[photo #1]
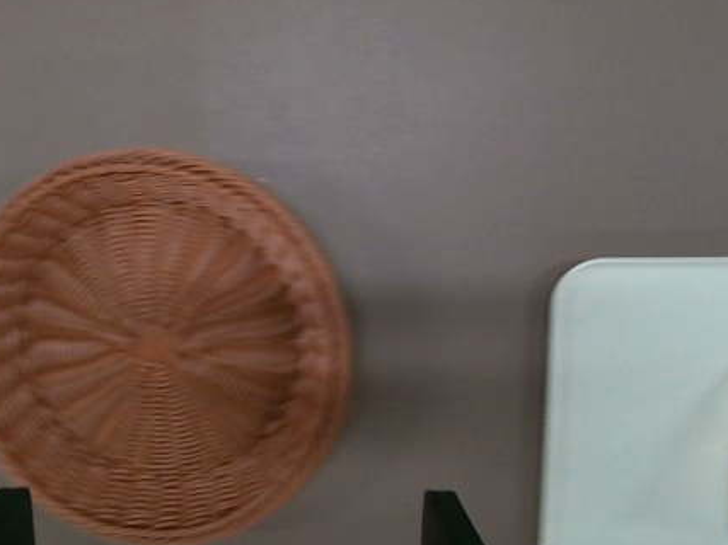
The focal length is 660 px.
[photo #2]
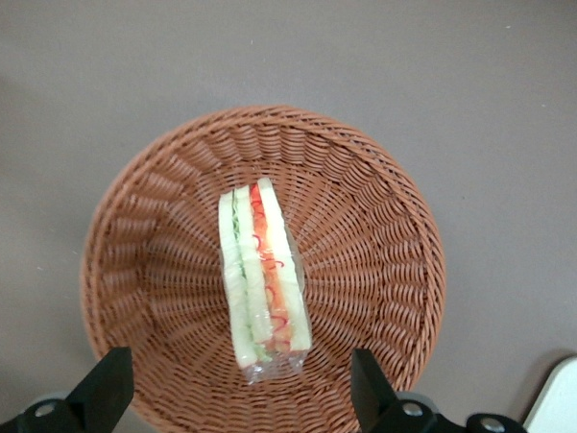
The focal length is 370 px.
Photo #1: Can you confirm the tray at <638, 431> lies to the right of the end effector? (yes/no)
Yes
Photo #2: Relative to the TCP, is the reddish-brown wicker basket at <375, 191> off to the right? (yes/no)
Yes
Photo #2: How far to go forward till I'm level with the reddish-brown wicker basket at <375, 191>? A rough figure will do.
It's 16 cm.
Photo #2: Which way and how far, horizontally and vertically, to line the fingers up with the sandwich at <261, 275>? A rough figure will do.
Adjust 1 cm to the right and 1 cm up.
